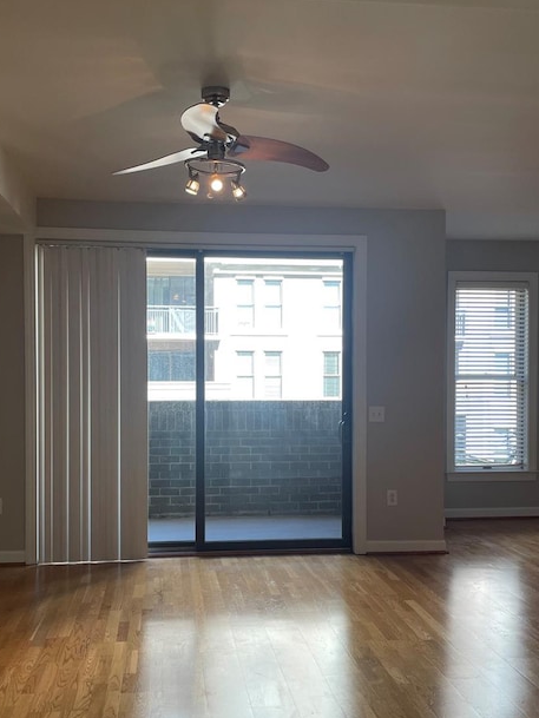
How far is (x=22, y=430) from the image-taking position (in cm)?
516

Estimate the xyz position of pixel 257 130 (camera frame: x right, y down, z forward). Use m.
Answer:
(-0.06, -1.17, 3.88)

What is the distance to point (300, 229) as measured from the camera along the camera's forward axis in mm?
5597

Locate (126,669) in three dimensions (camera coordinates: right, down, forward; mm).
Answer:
(-639, 1389, 3247)

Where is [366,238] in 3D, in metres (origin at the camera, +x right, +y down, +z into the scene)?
(0.72, -0.90, 5.67)

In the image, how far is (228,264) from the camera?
5.69 meters

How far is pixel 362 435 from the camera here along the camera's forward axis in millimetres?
5600

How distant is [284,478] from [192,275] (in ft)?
5.64

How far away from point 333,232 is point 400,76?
2.47 meters

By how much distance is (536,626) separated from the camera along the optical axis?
3.90m

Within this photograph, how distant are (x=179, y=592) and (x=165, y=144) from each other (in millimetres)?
2625

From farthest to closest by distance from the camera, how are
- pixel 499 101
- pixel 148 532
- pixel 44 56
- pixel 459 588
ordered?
pixel 148 532 → pixel 459 588 → pixel 499 101 → pixel 44 56

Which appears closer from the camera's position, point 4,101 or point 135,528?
point 4,101

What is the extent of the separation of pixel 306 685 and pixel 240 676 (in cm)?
30

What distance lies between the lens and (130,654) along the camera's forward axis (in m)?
3.43

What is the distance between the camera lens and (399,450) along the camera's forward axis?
565 cm

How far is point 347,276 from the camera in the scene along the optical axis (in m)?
5.78

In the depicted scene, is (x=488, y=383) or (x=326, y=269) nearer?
(x=326, y=269)

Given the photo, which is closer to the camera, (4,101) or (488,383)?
(4,101)

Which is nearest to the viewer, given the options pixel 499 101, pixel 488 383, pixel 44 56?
pixel 44 56

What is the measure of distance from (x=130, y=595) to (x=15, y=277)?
235 cm

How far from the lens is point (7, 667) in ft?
10.7

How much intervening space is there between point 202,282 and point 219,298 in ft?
0.62
